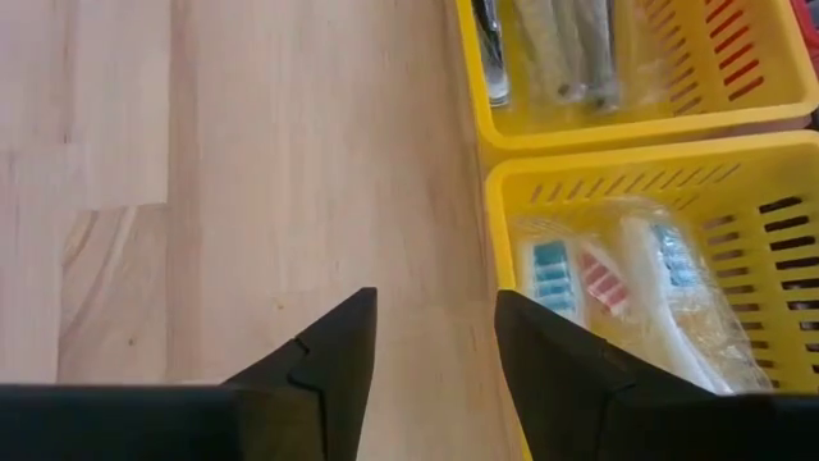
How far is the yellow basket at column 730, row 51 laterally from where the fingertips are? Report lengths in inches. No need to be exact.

right: 5

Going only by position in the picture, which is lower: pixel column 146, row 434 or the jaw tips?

Pixel column 146, row 434

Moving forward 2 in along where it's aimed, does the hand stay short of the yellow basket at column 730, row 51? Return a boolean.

True

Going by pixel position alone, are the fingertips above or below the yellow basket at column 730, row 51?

Below

